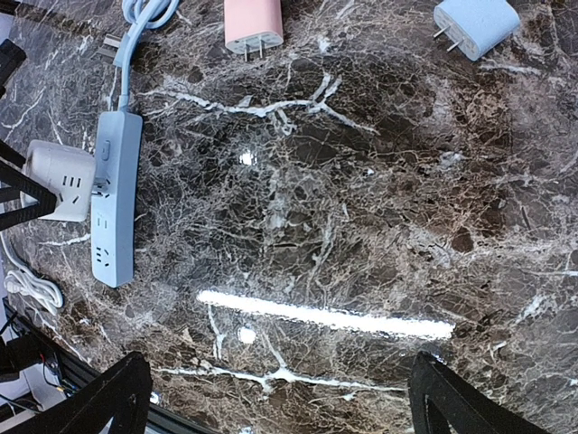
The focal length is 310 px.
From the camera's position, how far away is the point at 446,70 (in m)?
0.17

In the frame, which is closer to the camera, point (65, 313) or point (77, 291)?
point (77, 291)

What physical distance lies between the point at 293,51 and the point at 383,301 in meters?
0.19

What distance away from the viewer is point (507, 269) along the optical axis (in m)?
0.17

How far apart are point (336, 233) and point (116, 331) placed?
11.71 inches

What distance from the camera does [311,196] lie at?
219 mm

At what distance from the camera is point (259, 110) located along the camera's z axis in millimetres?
226

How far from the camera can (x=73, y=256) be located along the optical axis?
1.139ft

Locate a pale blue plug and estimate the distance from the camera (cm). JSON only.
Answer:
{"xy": [475, 25], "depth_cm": 13.8}

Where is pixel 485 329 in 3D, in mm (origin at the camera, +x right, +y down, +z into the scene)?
(147, 80, 179)

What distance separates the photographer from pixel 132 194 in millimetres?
278

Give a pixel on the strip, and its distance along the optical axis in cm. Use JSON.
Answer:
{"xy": [115, 198], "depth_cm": 26.2}

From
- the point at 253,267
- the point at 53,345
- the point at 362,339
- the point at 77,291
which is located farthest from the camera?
the point at 53,345

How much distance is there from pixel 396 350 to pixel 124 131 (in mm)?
295

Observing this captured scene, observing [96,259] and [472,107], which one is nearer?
[472,107]

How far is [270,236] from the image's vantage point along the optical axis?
0.23 metres

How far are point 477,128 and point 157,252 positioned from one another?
0.29 m

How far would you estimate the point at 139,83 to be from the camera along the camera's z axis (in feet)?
0.89

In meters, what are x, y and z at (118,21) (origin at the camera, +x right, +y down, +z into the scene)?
(-0.189, -0.229, 0.278)

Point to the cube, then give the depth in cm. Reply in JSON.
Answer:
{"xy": [62, 181], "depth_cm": 20.2}
